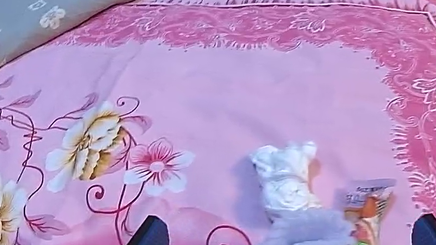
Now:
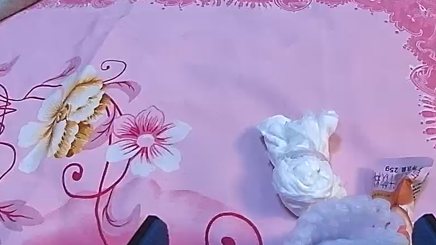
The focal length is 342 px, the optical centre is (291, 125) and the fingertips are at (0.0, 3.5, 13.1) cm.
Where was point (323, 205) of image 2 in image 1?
[290, 214]
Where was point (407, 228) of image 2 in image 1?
[368, 236]
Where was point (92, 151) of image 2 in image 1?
[111, 174]
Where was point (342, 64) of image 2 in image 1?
[325, 99]
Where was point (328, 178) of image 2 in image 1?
[305, 197]
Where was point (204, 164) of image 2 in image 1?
[206, 186]
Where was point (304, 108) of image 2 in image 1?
[288, 139]
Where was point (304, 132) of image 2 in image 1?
[287, 160]
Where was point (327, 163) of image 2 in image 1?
[305, 185]
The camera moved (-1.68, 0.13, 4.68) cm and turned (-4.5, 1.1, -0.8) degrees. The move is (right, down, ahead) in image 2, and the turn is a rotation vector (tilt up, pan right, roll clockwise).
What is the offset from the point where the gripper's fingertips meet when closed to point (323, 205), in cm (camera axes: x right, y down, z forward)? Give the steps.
Same point in image 1: (290, 214)
Lens distortion: small
Without the rotation = (290, 214) rotated by (4.5, -1.1, 0.8) degrees = (282, 186)
Parallax in x = 282 - 323 = -41 px
Pixels from centre = 282 - 291 = -9 px
Depth = (focal length · move right - pixels from centre · move ahead) / parallax = (342 · (-1.68) - (-9) · 4.68) / (-41) = (-574.56 - (-42.12)) / (-41) = -532.44 / (-41) = 13.0 cm
Right of the camera = (x - centre x) · depth / focal length = (323 - 291) · 13.0 / 342 = 1.2 cm
Down from the camera = (y - centre y) · depth / focal length = (205 - 125) · 13.0 / 342 = 3.0 cm
Offset = (right, down, depth) - fingertips = (1.2, 3.0, 13.0) - (0.0, 3.5, 13.1) = (1.2, -0.5, -0.1) cm
Between the fingers? yes
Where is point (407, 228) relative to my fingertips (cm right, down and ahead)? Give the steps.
Same point in image 1: (368, 236)
Lens distortion: too large to triangulate
Depth by eye ≈ 17.2 cm
Right of the camera ≈ 6.3 cm
Down from the camera ≈ 5.6 cm
Offset = (right, down, depth) - fingertips = (6.3, 5.6, 17.2) - (0.0, 3.5, 13.1) = (6.3, 2.1, 4.1) cm
Between the fingers? no
